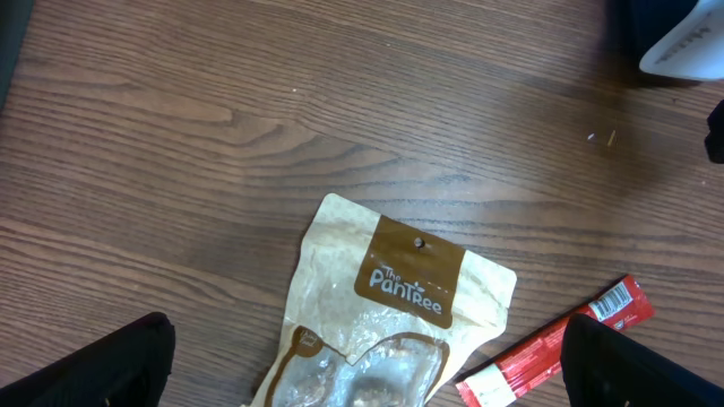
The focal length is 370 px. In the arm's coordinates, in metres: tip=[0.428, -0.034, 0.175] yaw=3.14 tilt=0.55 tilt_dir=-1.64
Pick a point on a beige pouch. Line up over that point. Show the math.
Beige pouch: pixel (398, 300)
Spot straight below the gripper: (351, 274)
Offset right in the picture ≈ 0.032 m
Offset up in the picture ≈ -0.017 m
Picture right, in the arm's axes = (cos(yaw), sin(yaw)) = (cos(3.14), sin(3.14)) = (-1.000, 0.002)
Picture up, in the arm's axes = (-sin(yaw), cos(yaw)) = (-0.002, -1.000)
Move = offset right · picture right + offset up · picture up = 0.032 · (-1.000, 0.002) + (-0.017) · (-0.002, -1.000) = (-0.032, 0.017) m
Goal = tip + move = (0.428, -0.034) + (-0.032, 0.017) = (0.396, -0.017) m
Distance to move = √((-0.032)² + 0.017²) = 0.036 m
Lined up already (within 0.02 m)? 0.036 ≥ 0.02, so no
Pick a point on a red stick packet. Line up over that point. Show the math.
Red stick packet: pixel (526, 365)
Spot straight below the gripper: (351, 274)
Offset right in the picture ≈ 0.129 m
Offset up in the picture ≈ -0.068 m
Picture right, in the arm's axes = (cos(yaw), sin(yaw)) = (cos(3.14), sin(3.14)) = (-1.000, 0.002)
Picture up, in the arm's axes = (-sin(yaw), cos(yaw)) = (-0.002, -1.000)
Move = offset right · picture right + offset up · picture up = 0.129 · (-1.000, 0.002) + (-0.068) · (-0.002, -1.000) = (-0.129, 0.068) m
Goal = tip + move = (0.428, -0.034) + (-0.129, 0.068) = (0.299, 0.034) m
Distance to move = √((-0.129)² + 0.068²) = 0.146 m
Lined up already (within 0.02 m)? 0.146 ≥ 0.02, so no
